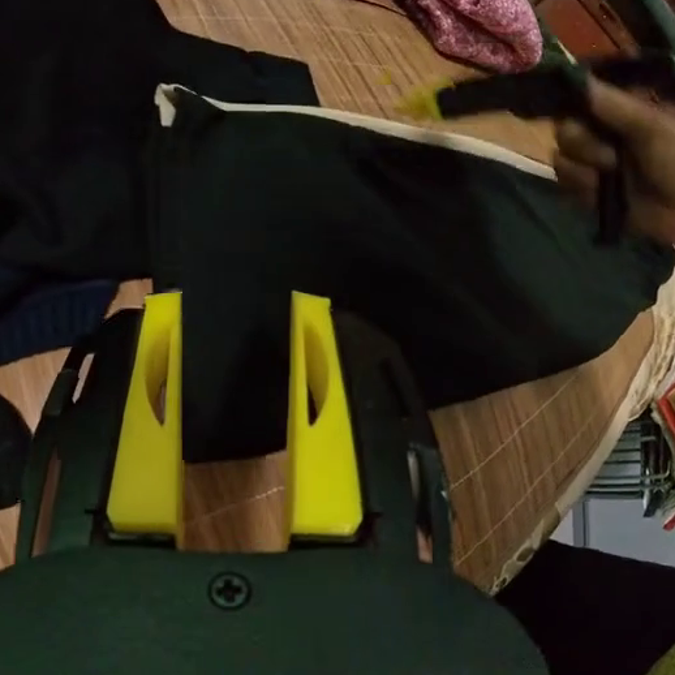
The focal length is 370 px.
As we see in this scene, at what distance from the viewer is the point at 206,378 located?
251 millimetres

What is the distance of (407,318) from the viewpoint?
358 millimetres

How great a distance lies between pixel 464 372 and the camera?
39.0cm

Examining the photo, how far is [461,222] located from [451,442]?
0.839 ft

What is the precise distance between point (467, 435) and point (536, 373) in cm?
15.9

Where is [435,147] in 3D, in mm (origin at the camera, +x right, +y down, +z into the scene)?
(139, -236, 437)

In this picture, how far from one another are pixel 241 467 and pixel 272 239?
0.19m

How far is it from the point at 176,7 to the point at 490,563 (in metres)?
0.79

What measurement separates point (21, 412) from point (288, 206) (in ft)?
0.92

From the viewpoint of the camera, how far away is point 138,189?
243mm

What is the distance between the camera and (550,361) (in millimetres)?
493

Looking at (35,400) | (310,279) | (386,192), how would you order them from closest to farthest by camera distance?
(35,400), (310,279), (386,192)

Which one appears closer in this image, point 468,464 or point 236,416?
point 236,416

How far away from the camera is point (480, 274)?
0.44 m

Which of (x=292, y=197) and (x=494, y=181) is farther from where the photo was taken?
(x=494, y=181)

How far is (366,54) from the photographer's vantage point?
0.48 metres

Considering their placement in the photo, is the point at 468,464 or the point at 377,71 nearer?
the point at 468,464

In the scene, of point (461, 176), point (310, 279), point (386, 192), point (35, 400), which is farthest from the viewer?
point (461, 176)

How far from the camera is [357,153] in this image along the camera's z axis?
0.36m

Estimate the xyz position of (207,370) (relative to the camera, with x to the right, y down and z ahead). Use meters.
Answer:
(-0.092, 0.025, 0.252)

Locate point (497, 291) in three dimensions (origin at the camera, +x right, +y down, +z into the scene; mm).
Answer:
(203, -53, 449)

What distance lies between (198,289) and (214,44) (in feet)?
0.91

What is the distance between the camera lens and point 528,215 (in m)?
0.55
